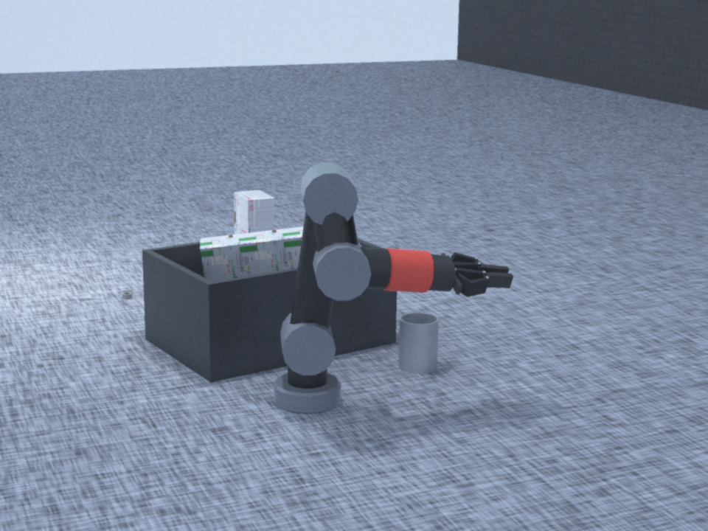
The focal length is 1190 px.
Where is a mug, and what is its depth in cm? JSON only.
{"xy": [418, 342], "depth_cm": 201.2}
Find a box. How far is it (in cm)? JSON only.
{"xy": [250, 253], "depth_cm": 207.9}
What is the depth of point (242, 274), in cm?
209.7
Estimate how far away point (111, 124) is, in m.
4.67
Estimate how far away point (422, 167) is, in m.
3.87
